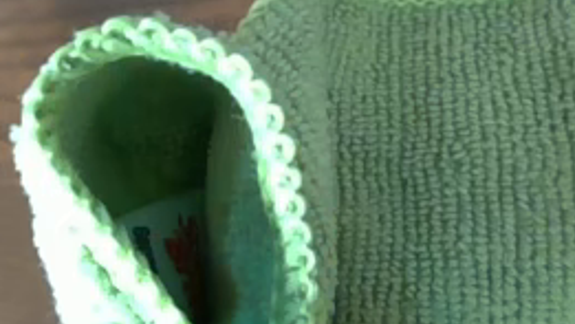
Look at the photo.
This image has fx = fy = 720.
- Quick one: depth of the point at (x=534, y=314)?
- 118 mm.
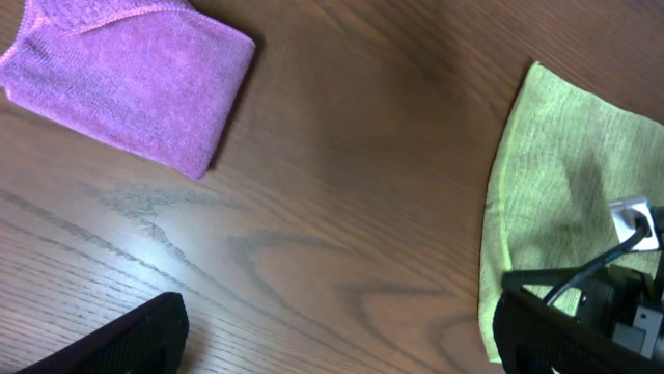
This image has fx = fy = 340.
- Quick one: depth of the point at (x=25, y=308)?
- 263 mm.
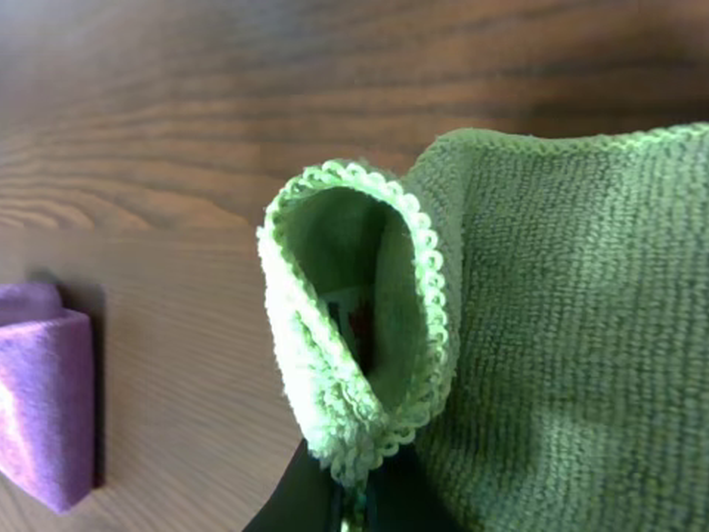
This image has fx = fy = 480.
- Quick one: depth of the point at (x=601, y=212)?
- 104 mm.
